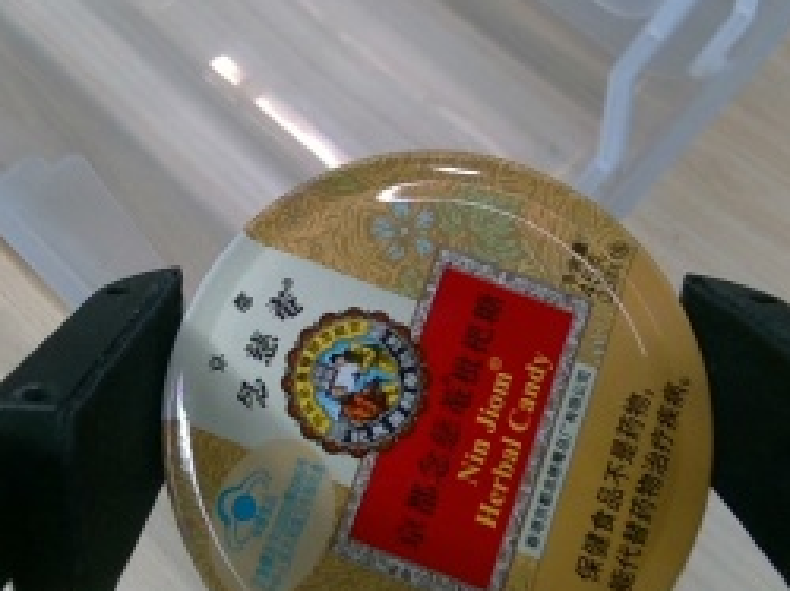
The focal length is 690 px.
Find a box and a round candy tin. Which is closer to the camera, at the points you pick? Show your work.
Box: pixel (93, 55), depth ≈ 27.5 cm
Round candy tin: pixel (437, 415), depth ≈ 7.3 cm
Compare the depths: 7.3 < 27.5
Closer to the camera: round candy tin
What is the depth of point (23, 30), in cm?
27.8
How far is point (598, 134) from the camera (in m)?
0.267
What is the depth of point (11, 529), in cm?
6.4
